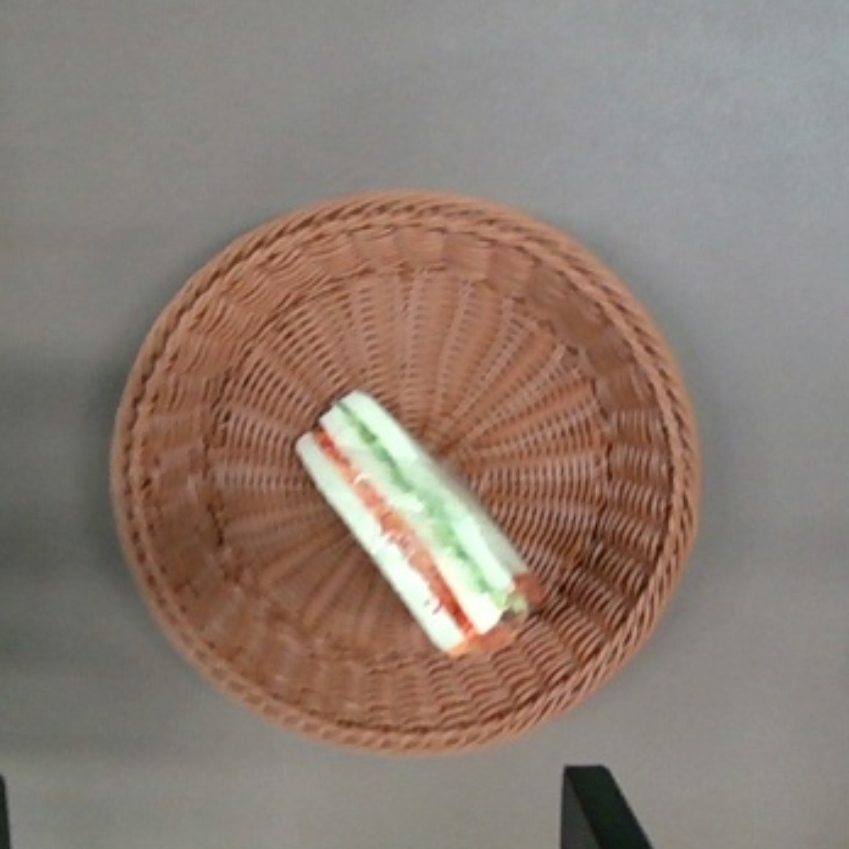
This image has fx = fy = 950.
Compare the sandwich and the basket seen at (x=206, y=579). Which is longer in real life?
The basket
For the basket seen at (x=206, y=579), the stationary target, which direction must the sandwich be moved horizontally in the image?
Left
